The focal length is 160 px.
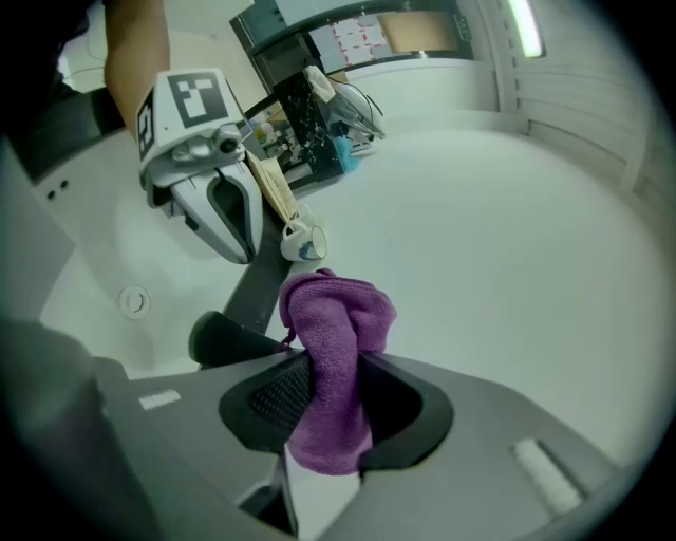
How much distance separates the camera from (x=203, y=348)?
8.8cm

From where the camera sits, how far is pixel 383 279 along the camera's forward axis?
286 mm

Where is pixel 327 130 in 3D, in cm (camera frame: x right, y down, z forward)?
(-4.8, -61.4, 56.9)

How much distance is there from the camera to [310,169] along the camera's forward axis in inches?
29.82

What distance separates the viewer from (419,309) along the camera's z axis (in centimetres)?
22.6

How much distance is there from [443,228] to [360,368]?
1.136 ft

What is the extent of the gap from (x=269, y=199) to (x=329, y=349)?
0.338 m

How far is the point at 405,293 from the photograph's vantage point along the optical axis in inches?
9.97

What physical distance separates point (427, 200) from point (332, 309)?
1.496 ft

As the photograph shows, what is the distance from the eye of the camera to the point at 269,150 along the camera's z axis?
29.24 inches

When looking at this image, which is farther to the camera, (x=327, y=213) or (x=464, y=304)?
(x=327, y=213)

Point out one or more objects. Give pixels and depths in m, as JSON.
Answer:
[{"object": "faucet", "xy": [227, 337], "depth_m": 0.107}, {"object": "cloth", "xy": [337, 349], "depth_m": 0.094}]

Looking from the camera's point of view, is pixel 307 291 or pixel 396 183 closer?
pixel 307 291

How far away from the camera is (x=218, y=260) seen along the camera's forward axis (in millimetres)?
279

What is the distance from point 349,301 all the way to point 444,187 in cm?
53.5

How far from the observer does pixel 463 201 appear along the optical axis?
350mm

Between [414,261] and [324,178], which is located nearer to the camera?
[414,261]

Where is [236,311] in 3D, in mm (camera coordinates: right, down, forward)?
(-173, 69, 237)
